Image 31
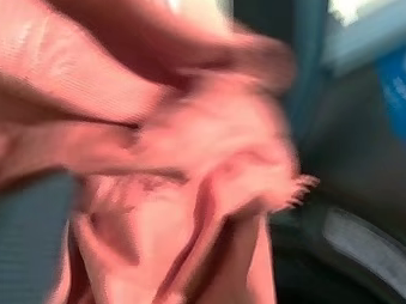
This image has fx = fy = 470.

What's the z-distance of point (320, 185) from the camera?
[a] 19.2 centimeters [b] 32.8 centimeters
b

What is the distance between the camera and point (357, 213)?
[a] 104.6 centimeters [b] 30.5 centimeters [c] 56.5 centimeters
b

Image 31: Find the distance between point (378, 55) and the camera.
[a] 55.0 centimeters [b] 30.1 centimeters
b

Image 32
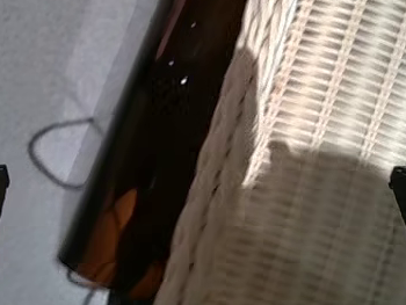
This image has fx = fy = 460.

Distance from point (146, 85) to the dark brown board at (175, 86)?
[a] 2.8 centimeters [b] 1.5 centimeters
b

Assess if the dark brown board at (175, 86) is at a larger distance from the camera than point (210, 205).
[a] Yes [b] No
a

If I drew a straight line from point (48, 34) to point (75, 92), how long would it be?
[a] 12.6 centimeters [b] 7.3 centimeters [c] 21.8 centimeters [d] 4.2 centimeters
b

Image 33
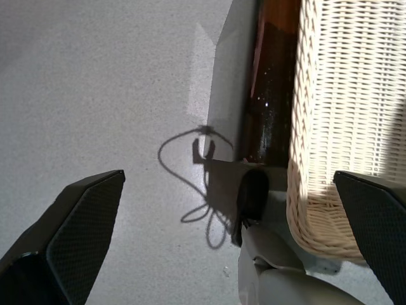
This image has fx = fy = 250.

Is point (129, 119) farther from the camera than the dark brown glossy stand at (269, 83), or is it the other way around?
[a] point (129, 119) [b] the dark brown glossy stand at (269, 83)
a

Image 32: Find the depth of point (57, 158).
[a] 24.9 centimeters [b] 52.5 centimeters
b

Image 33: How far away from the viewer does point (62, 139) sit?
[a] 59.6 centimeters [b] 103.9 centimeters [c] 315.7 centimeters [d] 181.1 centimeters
a

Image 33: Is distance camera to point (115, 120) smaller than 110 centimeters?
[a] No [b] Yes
b

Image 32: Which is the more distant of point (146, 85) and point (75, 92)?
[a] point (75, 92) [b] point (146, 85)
a

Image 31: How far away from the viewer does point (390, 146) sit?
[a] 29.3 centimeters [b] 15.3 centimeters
a

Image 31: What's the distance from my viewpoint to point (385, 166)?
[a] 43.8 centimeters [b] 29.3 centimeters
b

